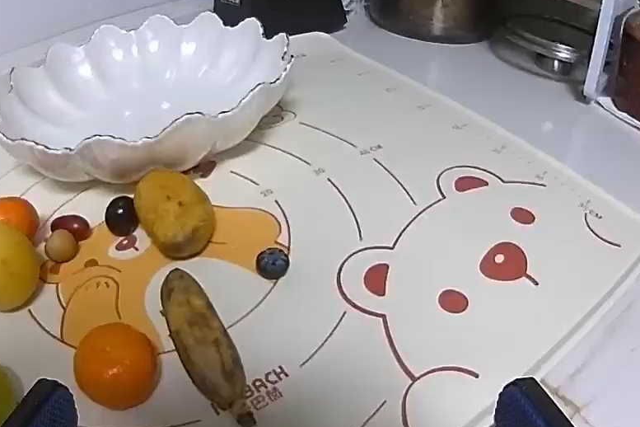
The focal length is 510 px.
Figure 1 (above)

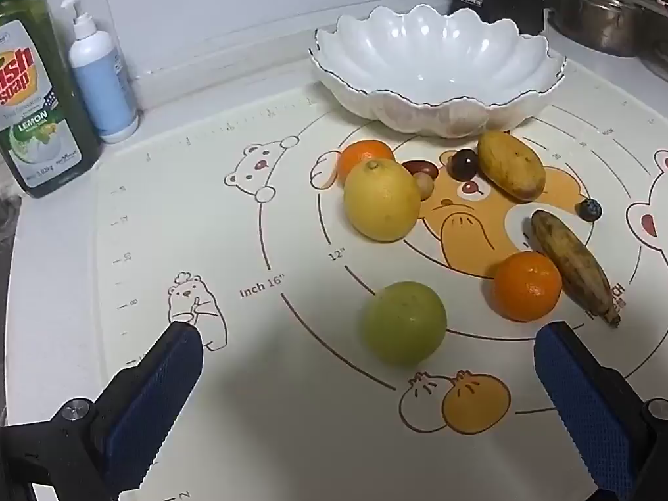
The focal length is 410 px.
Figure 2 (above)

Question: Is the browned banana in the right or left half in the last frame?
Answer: Right

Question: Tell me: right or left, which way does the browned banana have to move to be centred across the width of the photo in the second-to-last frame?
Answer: Right

